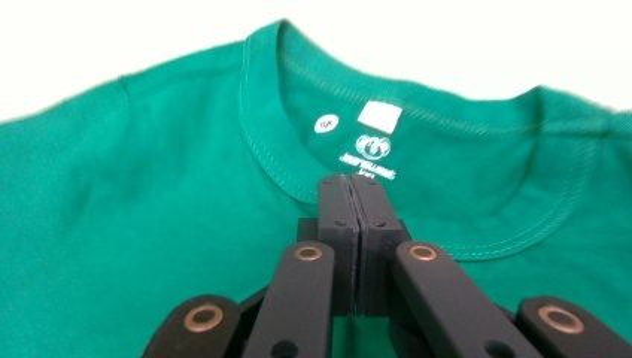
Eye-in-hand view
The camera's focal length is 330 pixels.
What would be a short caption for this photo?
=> Gripper over a green T-shirt
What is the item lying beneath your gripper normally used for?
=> It is worn as clothing on the upper body.
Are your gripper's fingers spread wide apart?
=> No, they're closed together.
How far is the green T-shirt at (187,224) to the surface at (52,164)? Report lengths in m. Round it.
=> 0.08 m
